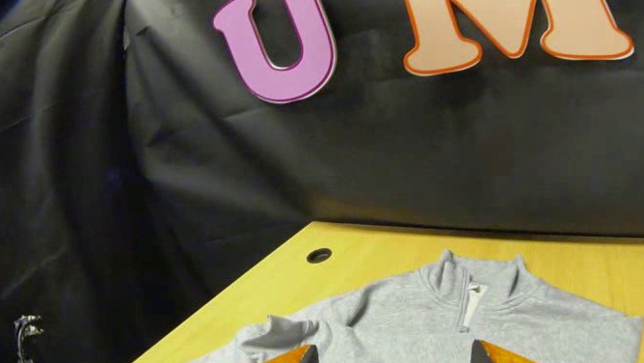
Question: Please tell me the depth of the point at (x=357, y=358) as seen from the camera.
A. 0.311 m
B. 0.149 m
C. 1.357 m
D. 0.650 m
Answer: A

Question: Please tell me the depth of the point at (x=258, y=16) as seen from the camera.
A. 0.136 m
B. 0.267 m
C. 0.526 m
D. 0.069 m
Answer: C

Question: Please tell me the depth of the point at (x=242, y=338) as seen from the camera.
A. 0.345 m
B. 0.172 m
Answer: A

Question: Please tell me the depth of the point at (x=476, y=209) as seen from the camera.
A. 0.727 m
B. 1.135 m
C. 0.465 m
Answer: C

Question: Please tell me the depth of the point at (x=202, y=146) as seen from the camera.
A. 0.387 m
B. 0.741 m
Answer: B

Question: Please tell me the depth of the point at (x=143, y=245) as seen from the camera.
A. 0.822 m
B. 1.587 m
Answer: A

